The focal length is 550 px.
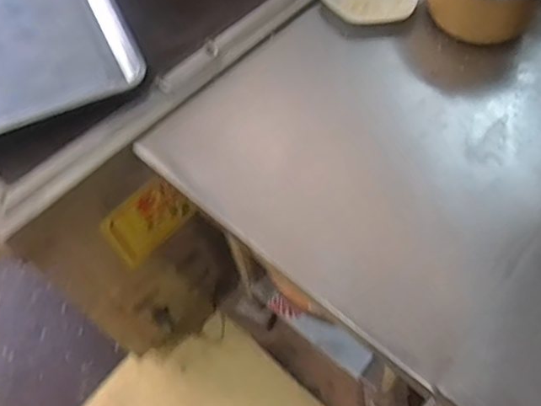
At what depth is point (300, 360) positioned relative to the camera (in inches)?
61.86

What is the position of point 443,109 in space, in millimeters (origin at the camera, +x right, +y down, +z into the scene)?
(309, -167, 919)

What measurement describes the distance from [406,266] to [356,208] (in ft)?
0.42

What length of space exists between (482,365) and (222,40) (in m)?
0.68

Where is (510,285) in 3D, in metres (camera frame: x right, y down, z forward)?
(0.371, 0.126, 0.808)

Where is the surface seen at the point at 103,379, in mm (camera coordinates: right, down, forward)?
(-436, 470, 1643)

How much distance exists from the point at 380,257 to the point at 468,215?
0.16 metres

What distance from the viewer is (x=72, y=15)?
1.08m

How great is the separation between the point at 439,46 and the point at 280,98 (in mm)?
320

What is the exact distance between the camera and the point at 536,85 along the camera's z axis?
90.4 centimetres

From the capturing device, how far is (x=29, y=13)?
1099 mm

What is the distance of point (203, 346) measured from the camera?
5.286 feet

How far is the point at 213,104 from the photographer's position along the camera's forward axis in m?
0.98

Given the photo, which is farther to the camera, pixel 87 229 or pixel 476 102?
pixel 87 229

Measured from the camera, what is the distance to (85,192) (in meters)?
1.12

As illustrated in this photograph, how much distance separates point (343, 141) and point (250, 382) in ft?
2.87

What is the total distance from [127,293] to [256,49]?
24.60 inches

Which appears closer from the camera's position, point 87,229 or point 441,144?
point 441,144

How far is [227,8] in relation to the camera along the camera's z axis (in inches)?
43.62

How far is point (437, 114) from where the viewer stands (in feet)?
3.00
